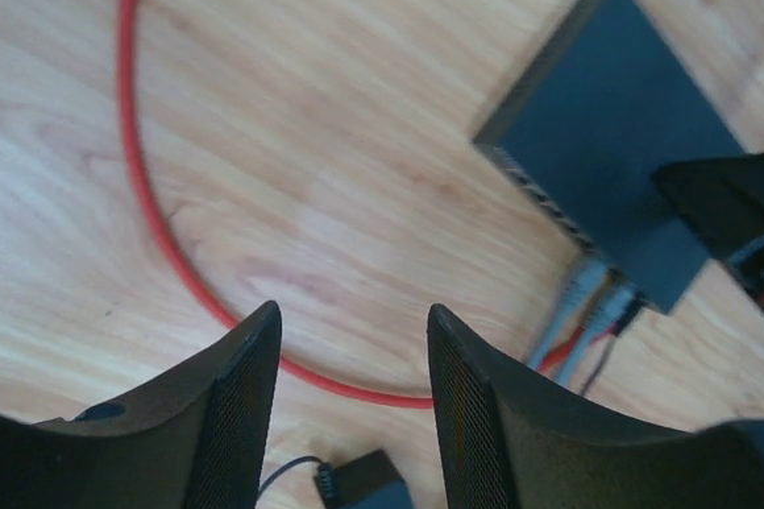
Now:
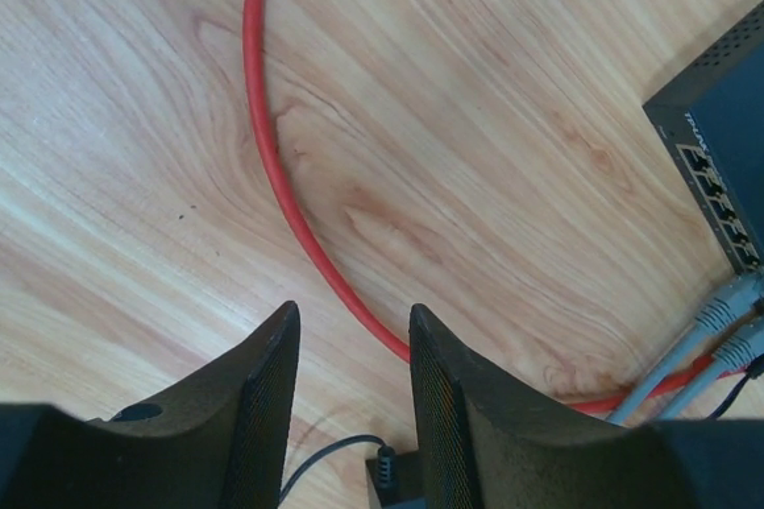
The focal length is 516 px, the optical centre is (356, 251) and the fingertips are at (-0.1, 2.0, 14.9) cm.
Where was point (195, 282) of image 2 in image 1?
[132, 362]
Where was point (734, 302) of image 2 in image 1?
[584, 280]
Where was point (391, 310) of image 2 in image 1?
[303, 348]
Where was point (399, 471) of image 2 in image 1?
[339, 481]
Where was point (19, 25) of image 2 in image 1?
out of view
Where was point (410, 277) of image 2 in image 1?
[312, 319]
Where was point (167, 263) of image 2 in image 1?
[104, 352]
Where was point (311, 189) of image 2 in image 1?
[211, 267]
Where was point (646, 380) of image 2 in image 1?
[534, 357]
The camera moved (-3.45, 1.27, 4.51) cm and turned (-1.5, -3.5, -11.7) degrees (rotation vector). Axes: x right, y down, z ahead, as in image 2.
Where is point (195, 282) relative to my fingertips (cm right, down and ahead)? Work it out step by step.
Match in image 1: (132, 362)
Lens distortion: small
With the camera's turn undone = (132, 362) rotated by (1.5, 3.5, 11.7) degrees = (153, 302)
Shift in x = 153 - 195 = -42 px
Pixels from centre = 153 - 356 = -203 px
Depth = (focal length * move right - pixels from centre * move ahead) / shift = (516 * (-3.45) - (-203) * 4.51) / (-42) = (-1780.2 - (-915.53)) / (-42) = -864.67 / (-42) = 20.6 cm
Right of the camera = (x - centre x) * depth / focal length = (195 - 356) * 20.6 / 516 = -6.4 cm
Down from the camera = (y - centre y) * depth / focal length = (282 - 251) * 20.6 / 516 = 1.2 cm
From the fingertips = (right, down, depth) - fingertips = (-6.4, 1.2, 20.6) - (-0.1, 2.0, 14.9) = (-6.3, -0.8, 5.7) cm
Between the fingers? no
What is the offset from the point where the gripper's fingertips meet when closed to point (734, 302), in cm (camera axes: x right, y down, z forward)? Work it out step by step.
Match in image 1: (584, 280)
Lens distortion: small
With the camera's turn undone = (584, 280) rotated by (1.5, 3.5, 11.7) degrees = (612, 317)
Shift in x = 612 - 734 = -122 px
Pixels from centre = 612 - 356 = 256 px
Depth = (focal length * move right - pixels from centre * move ahead) / shift = (516 * (-3.45) - 256 * 4.51) / (-122) = (-1780.2 - 1154.56) / (-122) = -2934.76 / (-122) = 24.1 cm
Right of the camera ≈ 17.9 cm
Down from the camera ≈ 2.4 cm
From the fingertips = (right, down, depth) - fingertips = (17.9, 2.4, 24.1) - (-0.1, 2.0, 14.9) = (18.0, 0.4, 9.2) cm
Between the fingers? no
